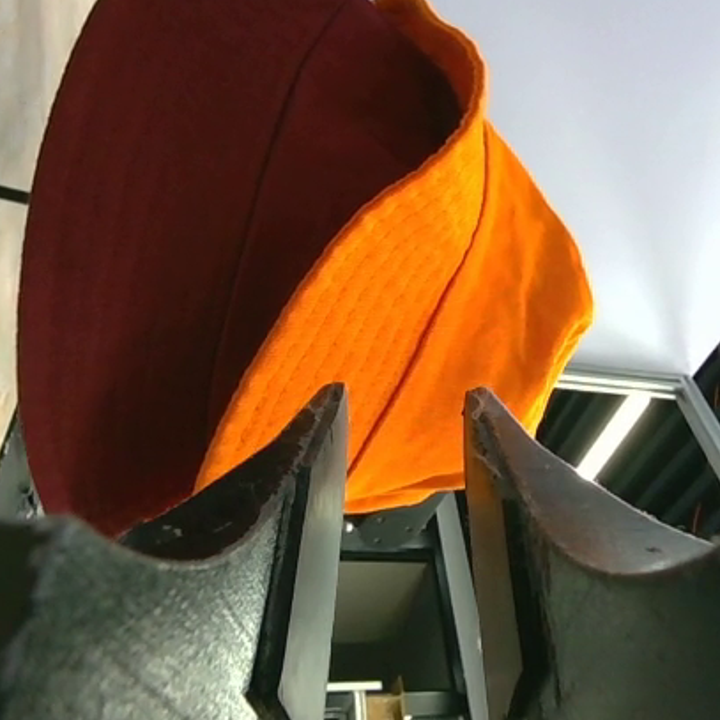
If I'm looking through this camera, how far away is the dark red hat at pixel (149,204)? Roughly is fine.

18 centimetres

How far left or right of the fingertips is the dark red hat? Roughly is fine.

left 7 centimetres

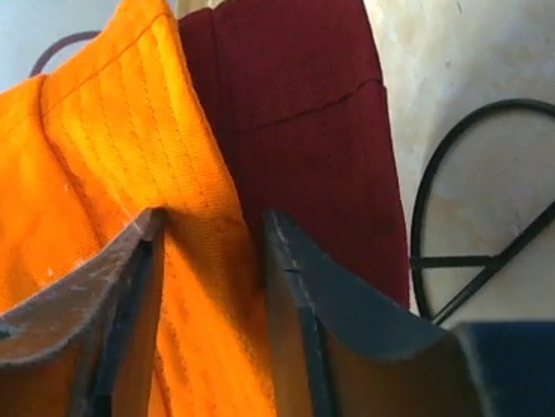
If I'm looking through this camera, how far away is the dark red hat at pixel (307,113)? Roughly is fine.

15 centimetres

